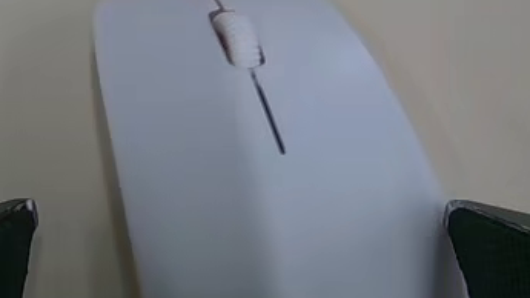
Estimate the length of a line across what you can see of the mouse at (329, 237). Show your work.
Physical size ≈ 5.1 cm
Endpoints: (139, 285), (443, 209)
Apparent size = √((443 − 139)² + (285 − 209)²) = 313 px
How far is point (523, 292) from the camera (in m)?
0.08
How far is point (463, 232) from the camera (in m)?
0.09
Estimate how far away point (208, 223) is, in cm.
9.0
